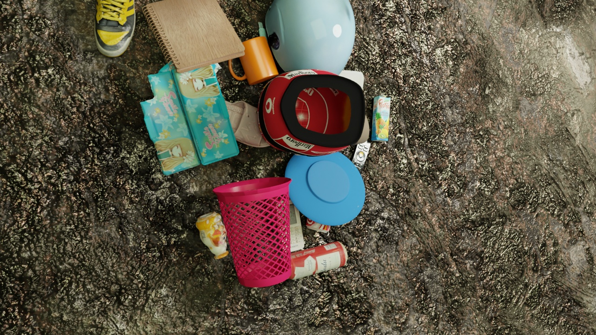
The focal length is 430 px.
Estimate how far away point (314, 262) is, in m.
1.075
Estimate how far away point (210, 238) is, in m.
0.989
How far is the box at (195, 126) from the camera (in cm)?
96.2
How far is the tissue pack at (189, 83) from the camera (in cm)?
99.9
